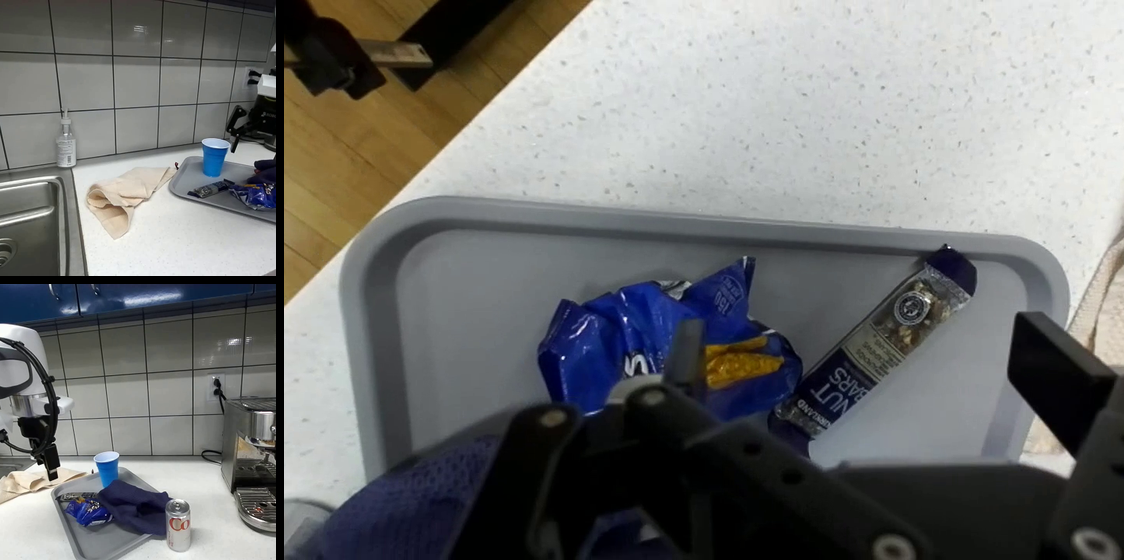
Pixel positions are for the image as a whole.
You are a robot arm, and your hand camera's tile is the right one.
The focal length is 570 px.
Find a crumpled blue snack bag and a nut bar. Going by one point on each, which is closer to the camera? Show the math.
Crumpled blue snack bag: at (599, 341), depth: about 28.2 cm
Nut bar: at (871, 351), depth: about 33.8 cm
Compare the depths: 28.2 < 33.8
Answer: crumpled blue snack bag
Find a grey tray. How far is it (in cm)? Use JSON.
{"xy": [467, 303], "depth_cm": 31.0}
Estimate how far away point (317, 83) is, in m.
0.310
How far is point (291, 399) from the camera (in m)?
0.315
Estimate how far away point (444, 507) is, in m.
0.279
